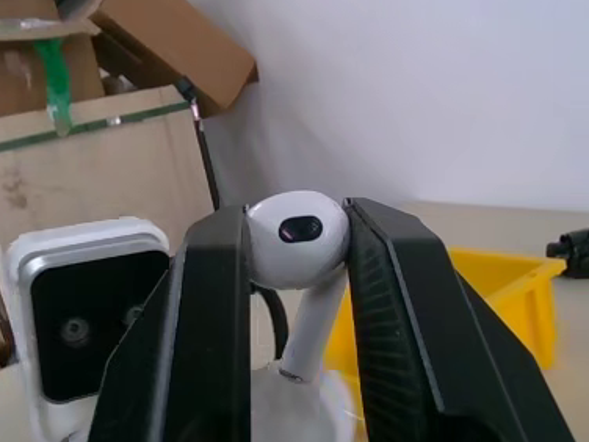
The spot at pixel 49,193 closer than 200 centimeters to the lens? yep
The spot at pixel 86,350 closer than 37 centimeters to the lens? yep
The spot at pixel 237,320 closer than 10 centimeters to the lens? yep
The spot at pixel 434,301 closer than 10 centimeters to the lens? yep
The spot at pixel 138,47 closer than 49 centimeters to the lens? nope
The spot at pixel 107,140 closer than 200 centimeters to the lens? yep
